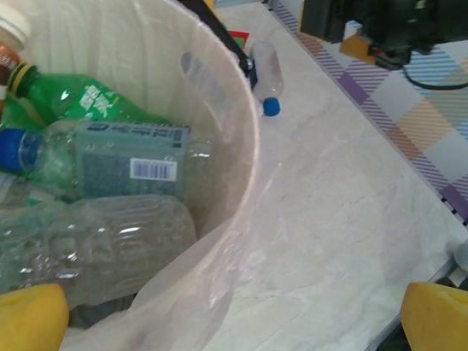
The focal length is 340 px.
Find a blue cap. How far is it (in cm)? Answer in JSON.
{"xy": [16, 144], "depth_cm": 24.6}
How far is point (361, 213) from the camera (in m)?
0.590
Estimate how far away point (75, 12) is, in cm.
27.9
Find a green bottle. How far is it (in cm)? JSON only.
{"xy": [60, 96], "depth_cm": 28.5}
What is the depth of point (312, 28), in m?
0.366
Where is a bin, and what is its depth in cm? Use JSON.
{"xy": [103, 26], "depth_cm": 28.9}
